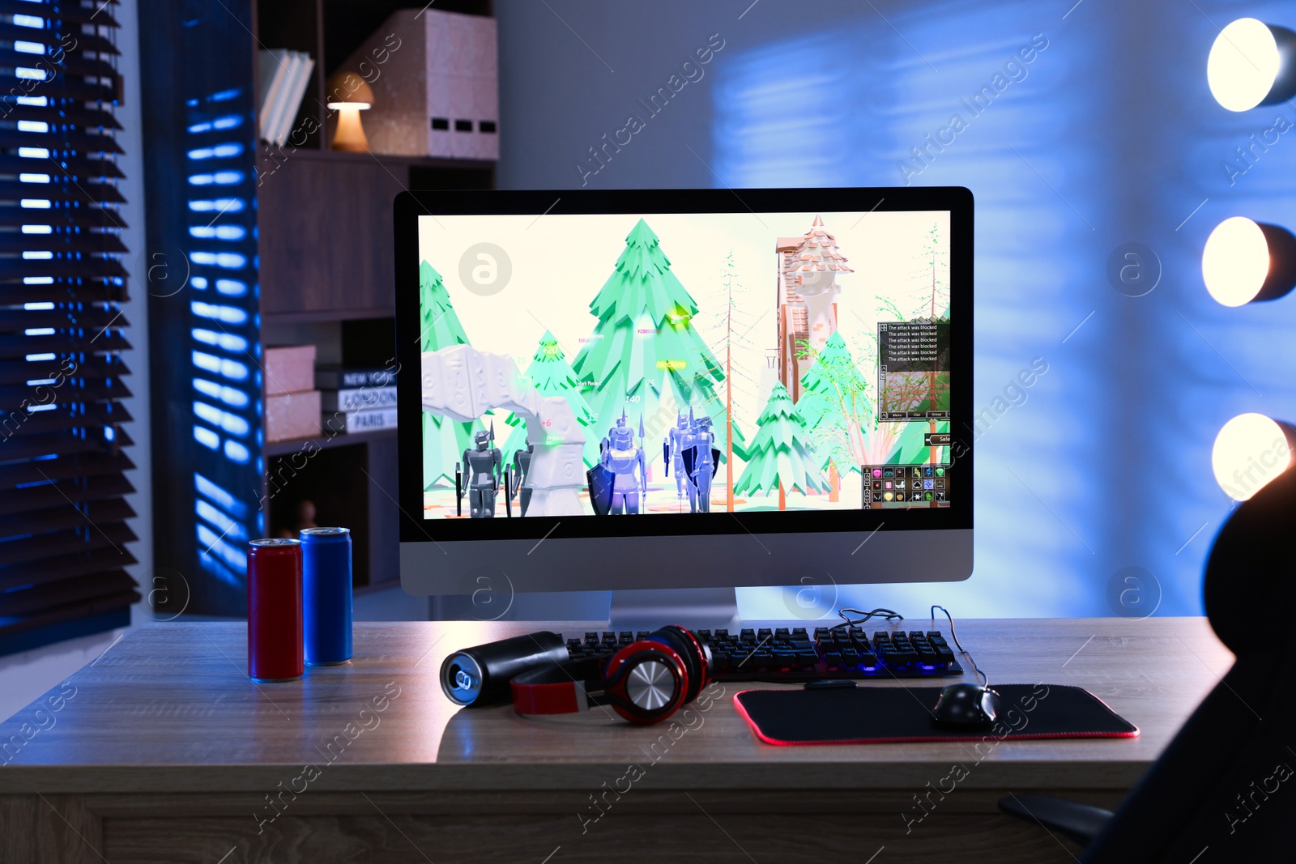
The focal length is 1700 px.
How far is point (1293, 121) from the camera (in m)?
2.53
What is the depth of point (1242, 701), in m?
1.24
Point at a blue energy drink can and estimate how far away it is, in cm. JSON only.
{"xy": [327, 595], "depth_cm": 187.3}
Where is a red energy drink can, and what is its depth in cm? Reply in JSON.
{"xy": [275, 610], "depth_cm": 181.5}
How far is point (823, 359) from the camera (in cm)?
197.1
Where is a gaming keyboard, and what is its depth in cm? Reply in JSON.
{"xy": [800, 650], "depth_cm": 184.4}
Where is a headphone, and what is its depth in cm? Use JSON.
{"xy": [621, 679], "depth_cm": 169.2}
